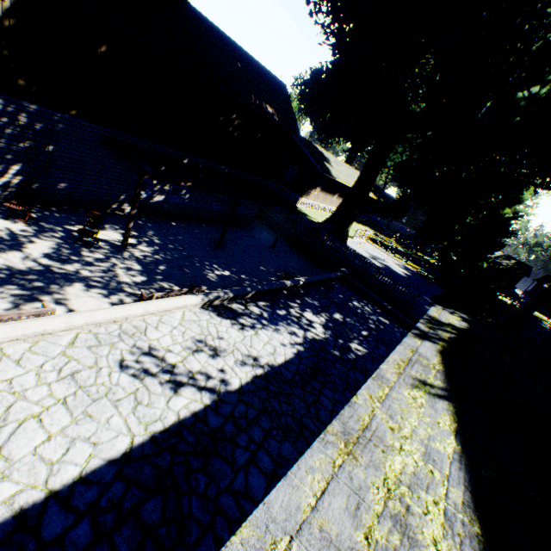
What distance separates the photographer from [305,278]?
12.8 metres

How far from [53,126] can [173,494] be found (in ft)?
39.1

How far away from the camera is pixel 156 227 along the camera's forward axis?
44.1 feet

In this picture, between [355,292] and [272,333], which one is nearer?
[272,333]

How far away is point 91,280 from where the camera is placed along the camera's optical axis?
8.50 m

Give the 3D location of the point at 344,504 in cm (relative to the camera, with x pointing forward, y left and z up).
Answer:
(193, -48, -161)

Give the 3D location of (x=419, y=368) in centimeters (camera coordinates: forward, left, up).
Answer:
(416, -218, -141)

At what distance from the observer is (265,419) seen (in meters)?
5.87

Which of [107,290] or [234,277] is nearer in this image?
[107,290]

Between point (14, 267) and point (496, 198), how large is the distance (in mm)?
27525

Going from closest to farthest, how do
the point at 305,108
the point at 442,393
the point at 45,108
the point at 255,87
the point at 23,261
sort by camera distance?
the point at 442,393 → the point at 23,261 → the point at 45,108 → the point at 255,87 → the point at 305,108

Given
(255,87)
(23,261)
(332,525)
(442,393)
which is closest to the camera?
(332,525)

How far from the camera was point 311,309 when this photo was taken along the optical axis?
36.6ft

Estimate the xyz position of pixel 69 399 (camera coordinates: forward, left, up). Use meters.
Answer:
(4.54, 3.39, -2.03)

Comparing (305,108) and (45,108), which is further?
(305,108)

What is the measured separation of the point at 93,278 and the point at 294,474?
8884 millimetres

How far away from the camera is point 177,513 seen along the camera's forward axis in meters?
3.92

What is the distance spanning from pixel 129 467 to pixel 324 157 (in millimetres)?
35507

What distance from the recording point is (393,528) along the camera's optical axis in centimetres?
188

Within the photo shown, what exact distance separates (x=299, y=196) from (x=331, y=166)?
643cm

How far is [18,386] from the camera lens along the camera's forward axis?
172 inches

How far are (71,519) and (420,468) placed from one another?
4.16m

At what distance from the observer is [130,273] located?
379 inches
